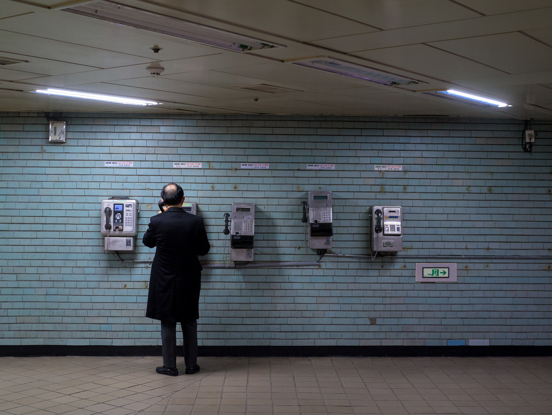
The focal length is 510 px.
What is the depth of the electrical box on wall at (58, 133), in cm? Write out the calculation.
Edge pixels: (57, 121), (57, 142)
Physical size ≈ 28.2 cm
Apparent size = 142 - 121 = 21 px
Distance from the camera = focal length · physical size / apparent size = 510 · 28.2 / 21 = 684.9 cm
